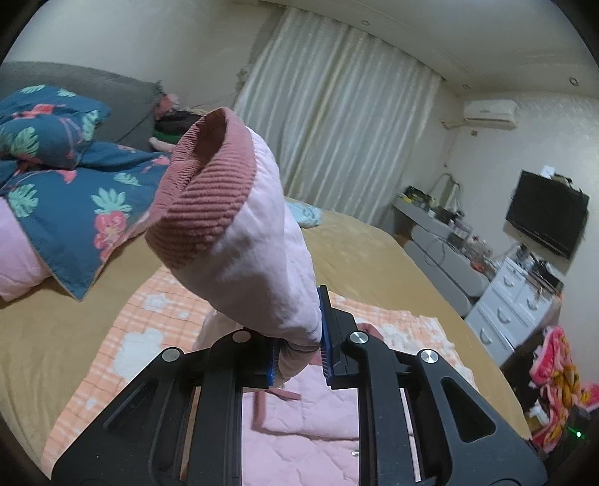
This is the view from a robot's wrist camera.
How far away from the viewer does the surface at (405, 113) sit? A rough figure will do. Approx. 2.4 metres.
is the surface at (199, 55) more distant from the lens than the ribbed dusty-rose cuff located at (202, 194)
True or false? True.
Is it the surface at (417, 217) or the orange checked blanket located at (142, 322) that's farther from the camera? The surface at (417, 217).
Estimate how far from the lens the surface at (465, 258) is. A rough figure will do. Approx. 1.7 metres.
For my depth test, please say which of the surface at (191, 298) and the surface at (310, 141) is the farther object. The surface at (310, 141).
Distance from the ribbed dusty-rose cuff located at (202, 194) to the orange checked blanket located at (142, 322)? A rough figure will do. Approx. 0.5 metres.
